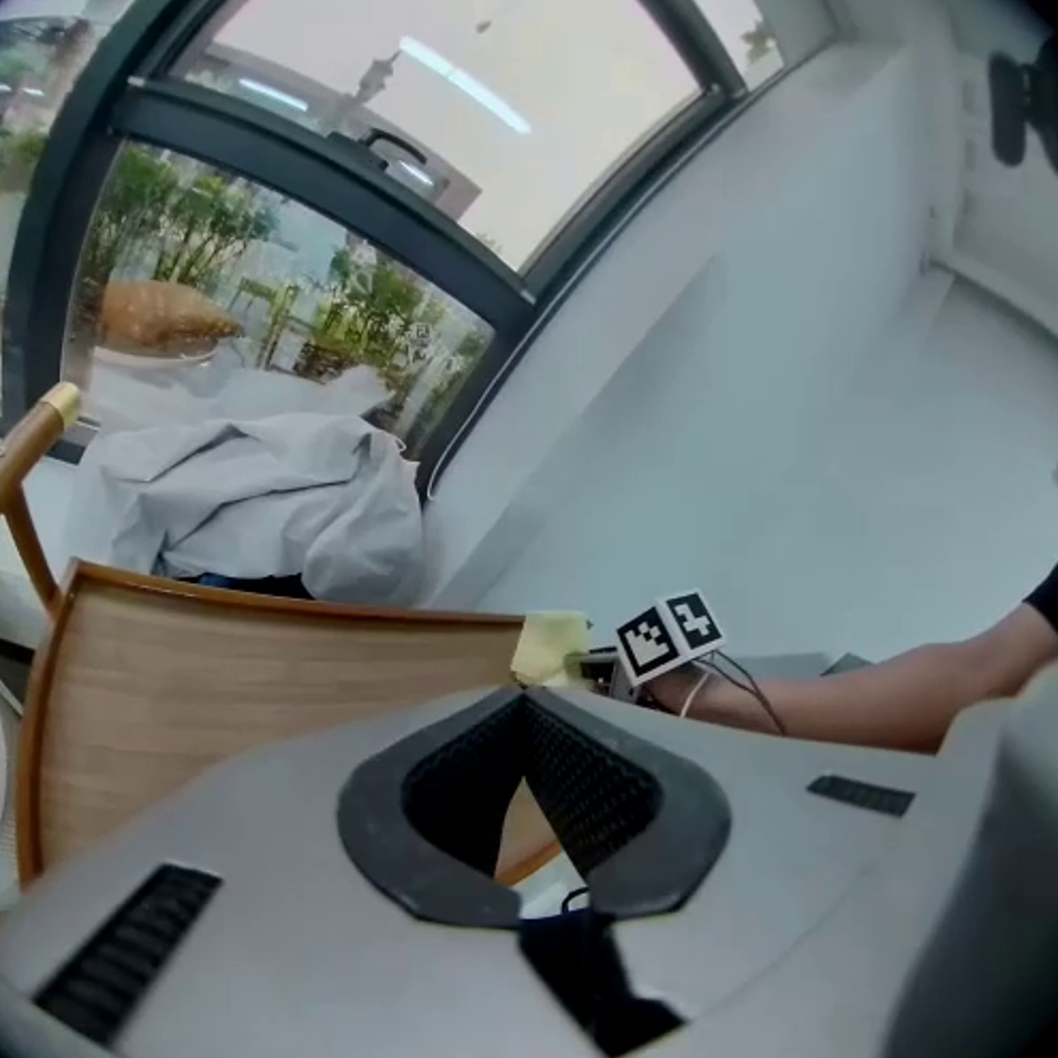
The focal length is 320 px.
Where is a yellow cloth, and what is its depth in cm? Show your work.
Location: (554, 638)
Endpoints: (518, 648), (588, 648)
Size in the image = 588 - 518 = 70 px
True size: about 9.3 cm
Distance from the camera = focal length * true size / size in the image = 320 * 9.3 / 70 = 42.5 cm
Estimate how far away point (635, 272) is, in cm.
45.4
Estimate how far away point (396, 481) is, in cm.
51.5
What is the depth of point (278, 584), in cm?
46.6
